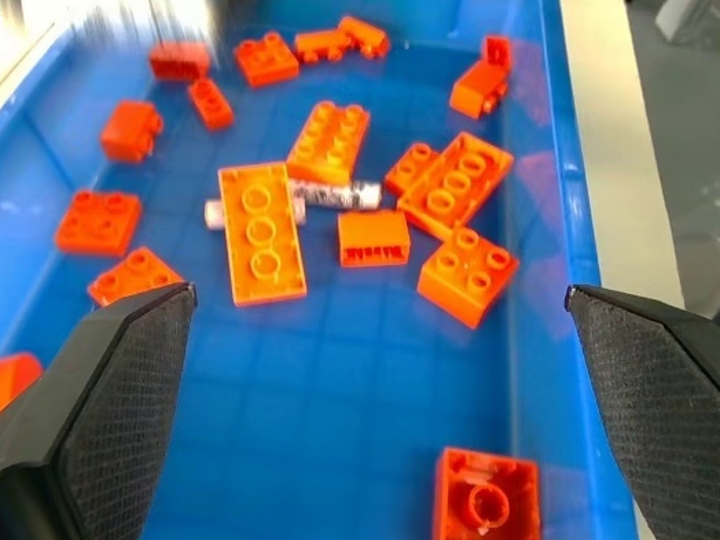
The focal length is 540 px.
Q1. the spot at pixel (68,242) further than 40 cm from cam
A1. nope

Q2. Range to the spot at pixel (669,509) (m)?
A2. 0.07

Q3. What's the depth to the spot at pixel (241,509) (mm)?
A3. 178

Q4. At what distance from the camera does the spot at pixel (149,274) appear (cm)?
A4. 21

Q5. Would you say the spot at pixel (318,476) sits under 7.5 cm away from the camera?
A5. nope

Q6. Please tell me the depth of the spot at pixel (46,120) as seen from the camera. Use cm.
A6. 22

